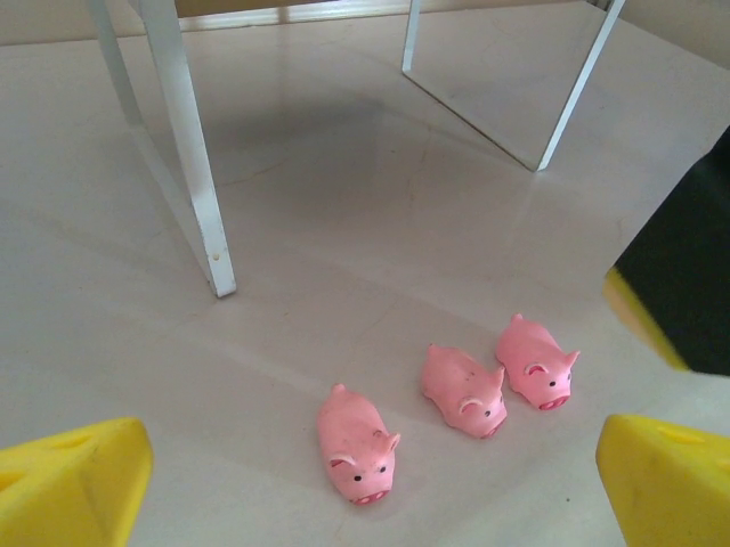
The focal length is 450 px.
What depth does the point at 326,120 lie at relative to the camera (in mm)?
412

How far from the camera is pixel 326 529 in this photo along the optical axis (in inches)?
7.45

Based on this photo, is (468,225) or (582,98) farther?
(582,98)

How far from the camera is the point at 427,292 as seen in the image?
0.28 metres

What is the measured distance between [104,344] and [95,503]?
7.28 inches

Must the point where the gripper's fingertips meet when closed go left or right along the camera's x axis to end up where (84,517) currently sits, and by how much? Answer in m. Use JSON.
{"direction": "left", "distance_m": 0.049}

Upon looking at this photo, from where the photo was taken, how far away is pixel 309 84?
0.46m

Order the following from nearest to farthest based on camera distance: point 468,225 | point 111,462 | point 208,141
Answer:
point 111,462 → point 468,225 → point 208,141

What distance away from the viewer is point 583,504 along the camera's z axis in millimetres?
206

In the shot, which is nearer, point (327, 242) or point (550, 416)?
point (550, 416)

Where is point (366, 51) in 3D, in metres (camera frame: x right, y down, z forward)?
(0.001, -0.259, 0.522)

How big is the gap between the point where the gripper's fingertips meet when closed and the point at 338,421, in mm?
108

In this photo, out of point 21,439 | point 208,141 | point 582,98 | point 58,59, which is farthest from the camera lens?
point 582,98

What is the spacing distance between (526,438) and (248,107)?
1.174ft

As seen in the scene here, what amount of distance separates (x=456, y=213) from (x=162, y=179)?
0.22 m

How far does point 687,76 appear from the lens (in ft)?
1.86

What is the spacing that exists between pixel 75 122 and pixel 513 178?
37.1 cm

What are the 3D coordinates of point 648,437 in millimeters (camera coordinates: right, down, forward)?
(50, 29, 79)

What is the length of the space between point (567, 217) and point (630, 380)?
142mm

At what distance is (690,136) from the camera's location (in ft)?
1.51

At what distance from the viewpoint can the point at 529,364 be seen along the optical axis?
0.23 m

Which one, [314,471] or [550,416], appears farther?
[550,416]

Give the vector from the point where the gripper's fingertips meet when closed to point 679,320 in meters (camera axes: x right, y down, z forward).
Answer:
(0.082, -0.022, 0.025)

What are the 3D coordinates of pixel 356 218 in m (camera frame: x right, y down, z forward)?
(-0.007, -0.040, 0.324)

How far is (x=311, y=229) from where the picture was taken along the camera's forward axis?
312 mm

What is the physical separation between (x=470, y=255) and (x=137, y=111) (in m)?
0.28

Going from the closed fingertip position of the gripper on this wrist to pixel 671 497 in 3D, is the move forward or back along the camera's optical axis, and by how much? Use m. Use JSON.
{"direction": "back", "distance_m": 0.021}
